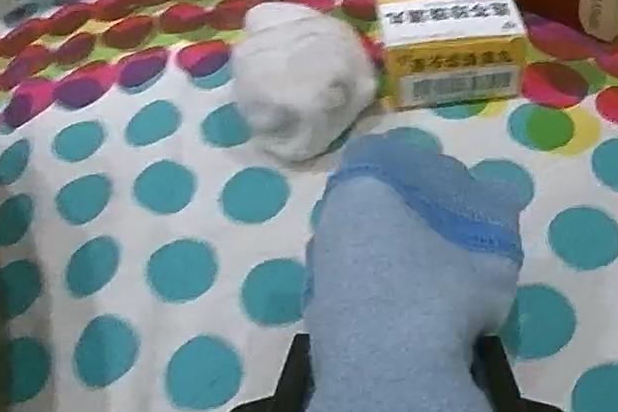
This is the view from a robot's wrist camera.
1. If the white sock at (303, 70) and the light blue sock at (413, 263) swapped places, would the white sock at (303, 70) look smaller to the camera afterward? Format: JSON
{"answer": "no"}
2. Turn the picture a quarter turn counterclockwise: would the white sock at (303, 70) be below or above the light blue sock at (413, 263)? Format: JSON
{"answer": "below"}
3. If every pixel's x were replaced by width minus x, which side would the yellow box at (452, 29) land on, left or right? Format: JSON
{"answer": "left"}
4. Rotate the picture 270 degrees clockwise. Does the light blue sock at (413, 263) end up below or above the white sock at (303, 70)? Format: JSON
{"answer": "above"}
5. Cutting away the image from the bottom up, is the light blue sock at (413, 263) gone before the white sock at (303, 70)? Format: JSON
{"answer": "yes"}
